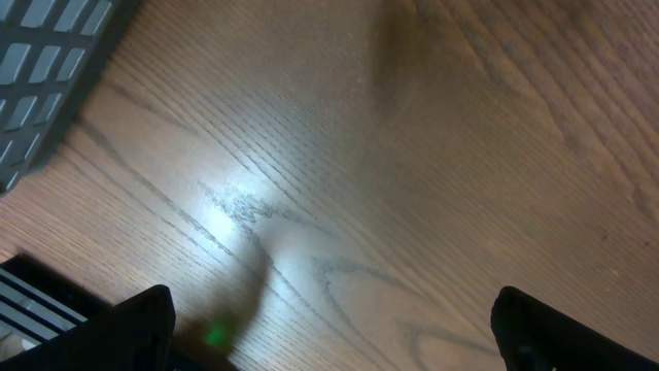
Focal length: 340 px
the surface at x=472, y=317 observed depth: 33 centimetres.
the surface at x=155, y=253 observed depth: 31 centimetres.
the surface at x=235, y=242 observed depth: 31 centimetres.
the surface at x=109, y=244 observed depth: 31 centimetres.
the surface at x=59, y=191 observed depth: 30 centimetres.
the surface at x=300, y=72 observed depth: 27 centimetres.
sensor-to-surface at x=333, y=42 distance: 26 centimetres.
